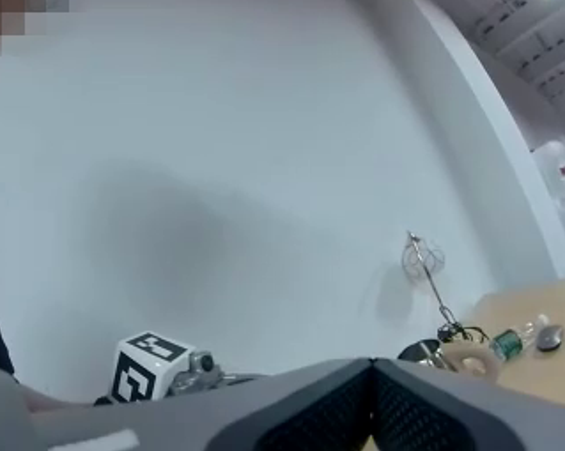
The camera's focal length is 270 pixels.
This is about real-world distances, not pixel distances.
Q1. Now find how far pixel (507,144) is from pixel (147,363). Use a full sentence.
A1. The real-world distance between pixel (147,363) and pixel (507,144) is approximately 147.5 cm.

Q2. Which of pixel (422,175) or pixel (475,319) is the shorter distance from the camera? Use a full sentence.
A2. Of the two, pixel (422,175) and pixel (475,319), the one nearest the camera is pixel (475,319).

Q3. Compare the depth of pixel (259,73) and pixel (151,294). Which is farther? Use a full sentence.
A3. Ranking pixel (259,73) and pixel (151,294) by depth, the farther comes out as pixel (259,73).

